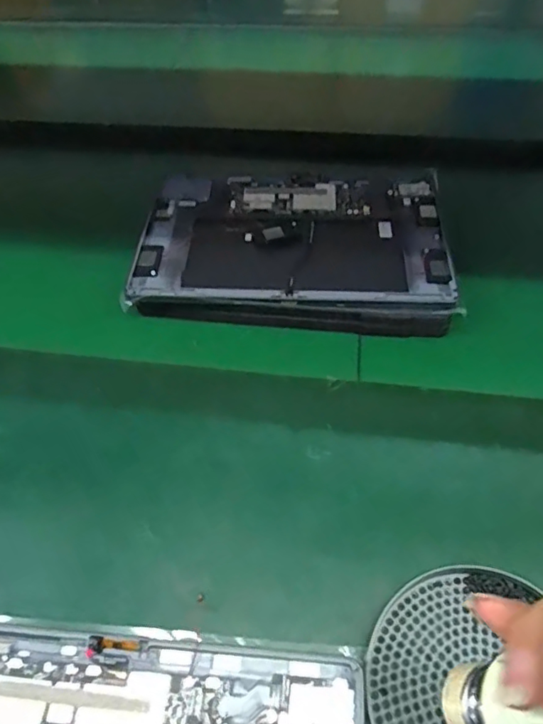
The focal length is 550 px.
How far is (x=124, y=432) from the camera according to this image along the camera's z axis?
364mm

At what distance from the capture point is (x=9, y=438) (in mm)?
368

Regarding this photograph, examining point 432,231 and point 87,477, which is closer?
point 87,477

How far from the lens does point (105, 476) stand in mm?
349

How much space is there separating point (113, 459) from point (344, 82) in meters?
0.56

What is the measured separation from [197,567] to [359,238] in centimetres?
29.1

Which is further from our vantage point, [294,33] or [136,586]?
[294,33]

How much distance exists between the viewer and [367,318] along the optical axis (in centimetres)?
40.8

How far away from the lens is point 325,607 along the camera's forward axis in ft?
1.00

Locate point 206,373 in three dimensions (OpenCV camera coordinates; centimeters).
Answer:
(-4.6, 0.8, 38.9)

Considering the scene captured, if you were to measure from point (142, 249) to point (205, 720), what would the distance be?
0.34 m

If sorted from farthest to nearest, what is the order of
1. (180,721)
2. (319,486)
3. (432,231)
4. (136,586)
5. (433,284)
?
(432,231), (433,284), (319,486), (136,586), (180,721)

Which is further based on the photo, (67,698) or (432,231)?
(432,231)

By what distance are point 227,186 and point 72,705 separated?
0.41 m

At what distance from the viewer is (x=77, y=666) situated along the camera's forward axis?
0.853 ft

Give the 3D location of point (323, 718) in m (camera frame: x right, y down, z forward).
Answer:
(0.023, 0.160, 0.244)

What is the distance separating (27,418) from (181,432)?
0.354 feet

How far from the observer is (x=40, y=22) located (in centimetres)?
83.1

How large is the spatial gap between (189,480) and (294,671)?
12.9 centimetres

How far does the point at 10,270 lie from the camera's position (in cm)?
53.1

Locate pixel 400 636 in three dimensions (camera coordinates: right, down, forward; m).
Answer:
(0.066, 0.140, 0.280)

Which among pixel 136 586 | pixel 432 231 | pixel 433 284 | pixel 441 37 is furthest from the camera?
pixel 441 37

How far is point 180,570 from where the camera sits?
12.33 inches
